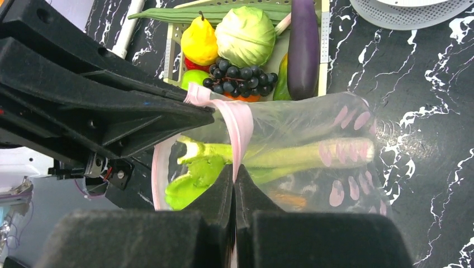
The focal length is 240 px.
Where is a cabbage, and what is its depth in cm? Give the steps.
Location: (246, 36)
Edge pixels: (216, 39), (275, 34)
Apparent size = sqrt((275 - 216)^2 + (39 - 34)^2) = 59 px
Physical size ≈ 9.5 cm
Depth = focal length * physical size / apparent size = 240 * 9.5 / 59 = 38.6 cm
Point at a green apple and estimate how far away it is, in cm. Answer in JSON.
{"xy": [193, 75], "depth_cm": 44.7}
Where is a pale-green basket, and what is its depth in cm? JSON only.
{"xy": [176, 29], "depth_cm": 48.1}
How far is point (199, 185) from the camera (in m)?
0.19
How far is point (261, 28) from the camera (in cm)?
37.1
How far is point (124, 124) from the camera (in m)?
0.17
